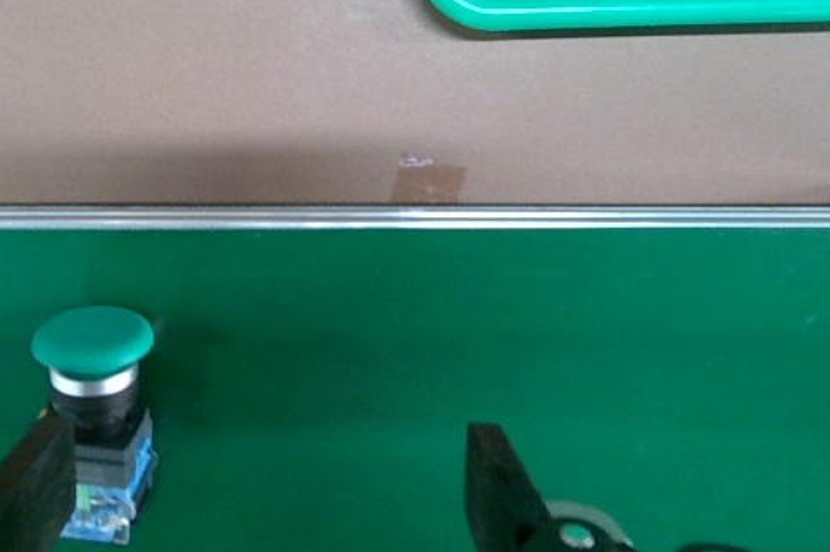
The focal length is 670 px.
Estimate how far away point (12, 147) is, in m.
0.302
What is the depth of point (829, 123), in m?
0.283
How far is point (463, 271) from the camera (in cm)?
22.9
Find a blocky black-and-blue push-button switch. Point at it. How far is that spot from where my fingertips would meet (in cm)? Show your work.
Where the fingertips would meet: at (276, 441), depth: about 16.4 cm
Blocky black-and-blue push-button switch: at (92, 349), depth: about 21.6 cm
Ahead = object depth - fingertip depth = 21.6 - 16.4 = 5.2 cm
Right of the fingertips: about -6.3 cm
Down from the fingertips: about -1.1 cm
Total distance = sqrt(ahead^2 + right^2 + down^2) = sqrt(5.2^2 + (-6.3)^2 + (-1.1)^2) = 8.2 cm
